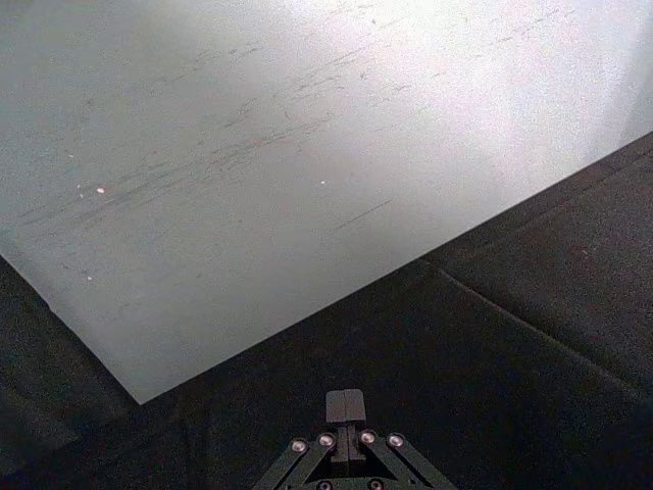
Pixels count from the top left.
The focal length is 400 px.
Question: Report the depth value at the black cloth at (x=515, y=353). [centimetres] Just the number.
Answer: 30.1

